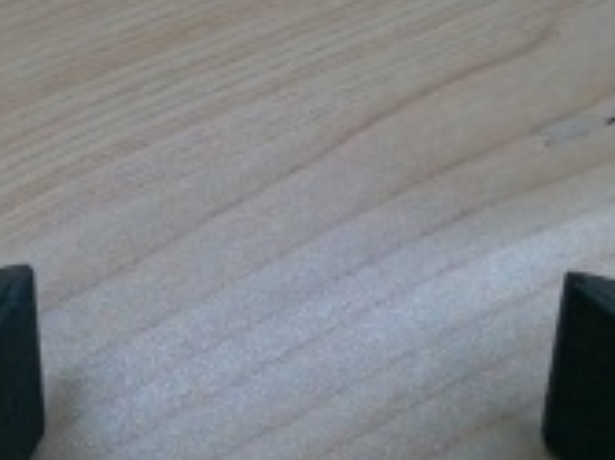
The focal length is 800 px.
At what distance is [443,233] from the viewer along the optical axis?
12.5cm

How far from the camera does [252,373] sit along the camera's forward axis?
0.359 ft

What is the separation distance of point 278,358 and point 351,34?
0.210ft

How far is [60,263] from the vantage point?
0.12 meters

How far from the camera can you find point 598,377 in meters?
0.08

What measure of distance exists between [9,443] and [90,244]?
0.04m

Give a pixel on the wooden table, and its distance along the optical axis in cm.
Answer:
[174, 75], 13.7 cm

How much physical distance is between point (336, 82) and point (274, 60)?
1.2cm

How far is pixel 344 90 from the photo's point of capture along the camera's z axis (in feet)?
0.46

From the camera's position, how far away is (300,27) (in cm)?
14.6

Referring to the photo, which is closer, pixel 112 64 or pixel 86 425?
pixel 86 425

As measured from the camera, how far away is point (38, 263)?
0.378 ft

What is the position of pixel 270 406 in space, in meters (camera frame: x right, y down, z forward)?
(-0.005, 0.024, 0.107)

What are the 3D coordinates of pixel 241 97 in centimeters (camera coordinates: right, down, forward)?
(-1.2, -2.2, 13.6)

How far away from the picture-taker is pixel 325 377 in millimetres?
110

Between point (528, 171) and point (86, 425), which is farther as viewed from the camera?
point (528, 171)
